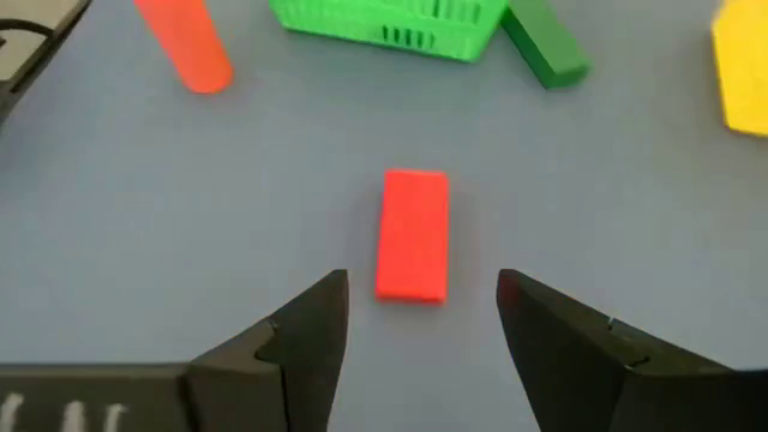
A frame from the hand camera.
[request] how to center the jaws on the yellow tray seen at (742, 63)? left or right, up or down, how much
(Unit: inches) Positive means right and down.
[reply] (+7.2, -2.4)
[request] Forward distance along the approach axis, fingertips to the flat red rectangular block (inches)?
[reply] 2.4
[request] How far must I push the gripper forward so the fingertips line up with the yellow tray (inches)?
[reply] 5.1
